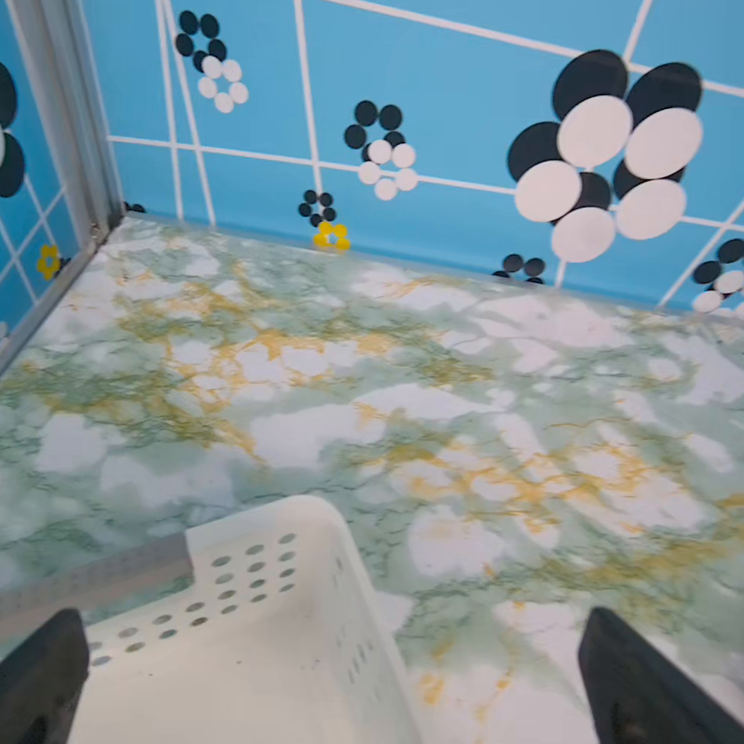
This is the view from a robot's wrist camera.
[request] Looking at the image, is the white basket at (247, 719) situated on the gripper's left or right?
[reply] Left, that's it.
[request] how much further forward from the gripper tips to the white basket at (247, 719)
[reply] About 8.0 centimeters along the axis.
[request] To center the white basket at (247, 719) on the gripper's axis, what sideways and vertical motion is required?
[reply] Go 3.7 centimeters left and 17.2 centimeters down.
